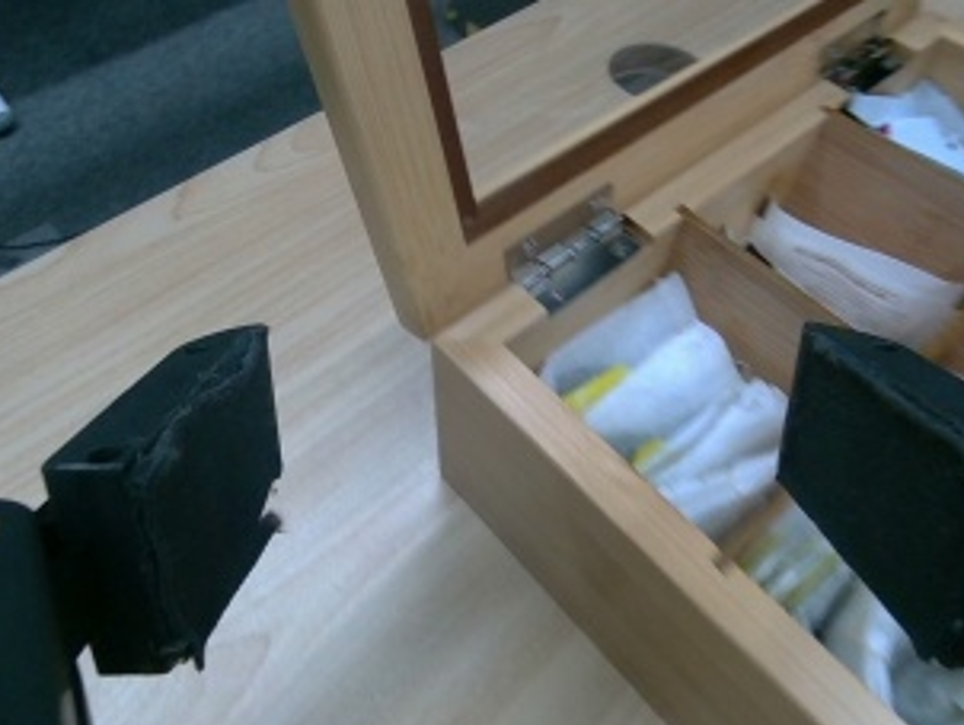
Operator: Looking at the hinge near x=582, y=247, how wide is it in centimetres? Answer in JSON.
Robot: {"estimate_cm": 1.8}
Operator: Along the viewing direction, how far away is the lid in centimetres? Answer in JSON.
Robot: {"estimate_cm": 33.3}
